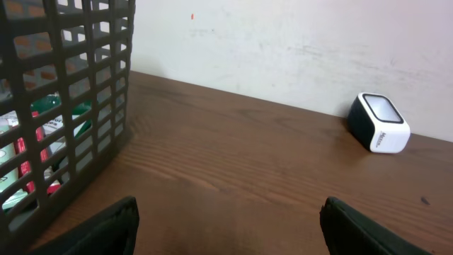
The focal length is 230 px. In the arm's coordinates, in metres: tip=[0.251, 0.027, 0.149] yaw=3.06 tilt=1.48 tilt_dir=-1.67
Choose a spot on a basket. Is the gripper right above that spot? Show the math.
Basket: pixel (64, 71)
Where the gripper would land: below the picture
Offset right in the picture ≈ -0.136 m
Offset up in the picture ≈ 0.120 m
Picture right, in the arm's axes = (cos(yaw), sin(yaw)) = (cos(3.06), sin(3.06)) = (-0.997, 0.082)
Picture up, in the arm's axes = (-sin(yaw), cos(yaw)) = (-0.082, -0.997)
Move = offset right × picture right + offset up × picture up = -0.136 × (-0.997, 0.082) + 0.120 × (-0.082, -0.997) = (0.126, -0.131) m
Target = tip + move = (0.251, 0.027) + (0.126, -0.131) = (0.377, -0.104) m
Length of the move = √(0.126² + (-0.131)²) = 0.182 m
Lined up (within 0.02 m)? 0.182 ≥ 0.02, so no
